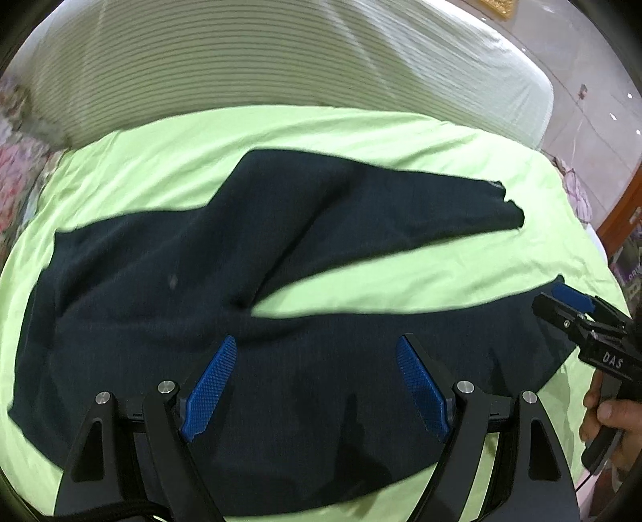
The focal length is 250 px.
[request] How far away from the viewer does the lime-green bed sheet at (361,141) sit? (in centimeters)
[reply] 34.6 cm
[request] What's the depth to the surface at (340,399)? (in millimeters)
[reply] 169 mm
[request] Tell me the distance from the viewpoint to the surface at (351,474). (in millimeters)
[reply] 141 mm
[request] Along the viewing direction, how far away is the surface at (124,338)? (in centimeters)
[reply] 15.5 cm
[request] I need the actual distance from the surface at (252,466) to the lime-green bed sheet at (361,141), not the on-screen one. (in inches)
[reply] 16.5 in
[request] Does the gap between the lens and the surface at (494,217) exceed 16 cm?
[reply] Yes
